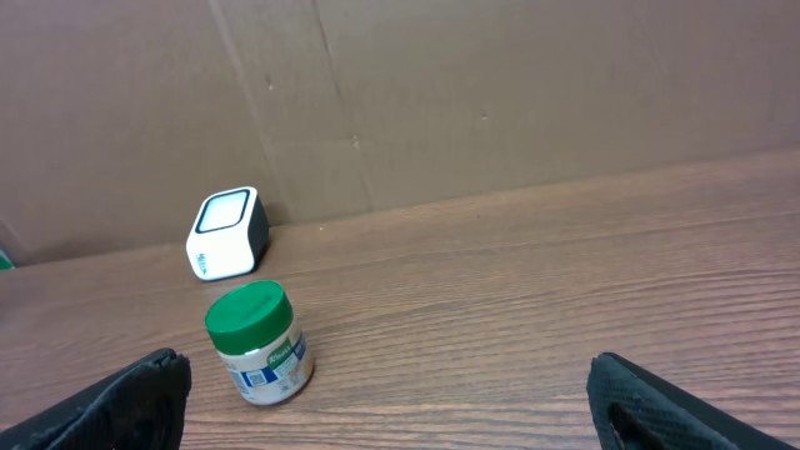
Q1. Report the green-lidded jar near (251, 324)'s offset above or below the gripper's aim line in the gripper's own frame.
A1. 4.8in down

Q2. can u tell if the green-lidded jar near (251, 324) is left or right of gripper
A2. left

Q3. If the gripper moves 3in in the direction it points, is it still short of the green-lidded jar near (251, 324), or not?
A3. yes

